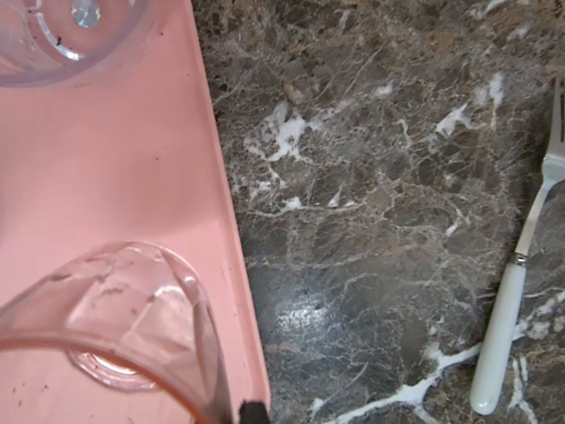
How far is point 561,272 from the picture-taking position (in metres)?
0.267

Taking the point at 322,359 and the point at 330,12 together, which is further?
the point at 322,359

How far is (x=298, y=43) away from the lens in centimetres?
21.0

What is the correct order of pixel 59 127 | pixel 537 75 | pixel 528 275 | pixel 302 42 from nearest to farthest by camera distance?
1. pixel 59 127
2. pixel 302 42
3. pixel 537 75
4. pixel 528 275

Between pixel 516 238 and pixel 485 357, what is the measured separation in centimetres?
6.6

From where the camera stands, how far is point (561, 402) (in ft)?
0.933

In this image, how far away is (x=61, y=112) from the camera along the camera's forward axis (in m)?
0.187

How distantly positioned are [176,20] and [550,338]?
0.275 m

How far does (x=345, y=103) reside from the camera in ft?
0.725

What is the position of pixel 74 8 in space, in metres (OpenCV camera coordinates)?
(-0.098, -0.089, 0.179)

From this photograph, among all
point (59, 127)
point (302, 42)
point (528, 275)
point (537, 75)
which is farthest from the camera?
point (528, 275)

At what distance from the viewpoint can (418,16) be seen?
22.2cm

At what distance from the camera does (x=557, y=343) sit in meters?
0.276

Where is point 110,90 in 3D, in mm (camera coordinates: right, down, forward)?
(-84, -56, 191)

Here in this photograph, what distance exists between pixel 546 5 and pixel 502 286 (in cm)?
14.5

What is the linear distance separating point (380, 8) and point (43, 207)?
0.641 feet

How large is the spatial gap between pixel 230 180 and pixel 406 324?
0.423 ft

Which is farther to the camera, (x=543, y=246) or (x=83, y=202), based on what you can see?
(x=543, y=246)

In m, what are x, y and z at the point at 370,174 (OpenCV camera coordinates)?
(0.046, -0.020, 0.231)

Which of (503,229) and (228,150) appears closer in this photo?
(228,150)

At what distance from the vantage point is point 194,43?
0.193 m

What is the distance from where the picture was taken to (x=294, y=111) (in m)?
0.216

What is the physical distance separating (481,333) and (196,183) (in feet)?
0.614
